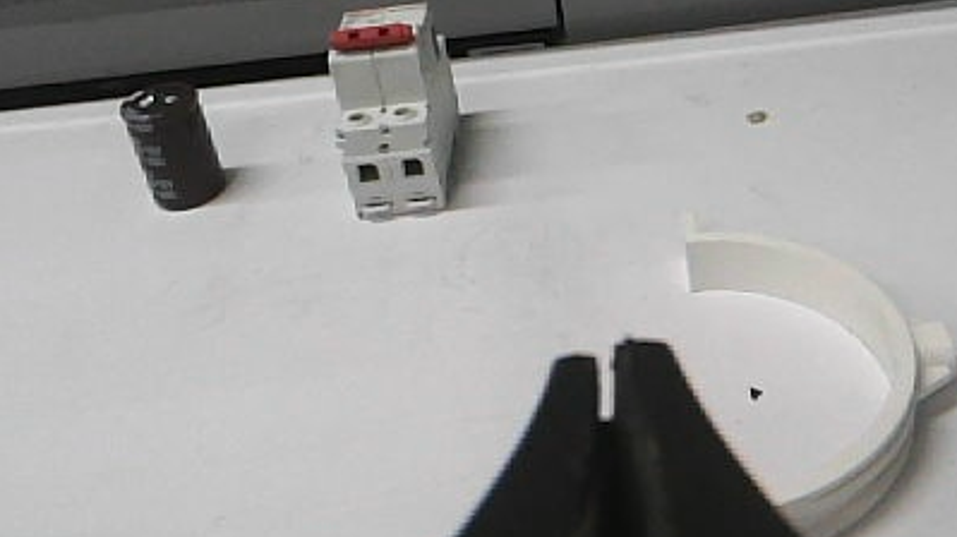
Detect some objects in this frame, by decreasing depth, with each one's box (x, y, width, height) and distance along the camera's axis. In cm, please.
- black cylinder: [120, 82, 105, 129], 47.7 cm
- white block with red top: [329, 5, 129, 216], 45.7 cm

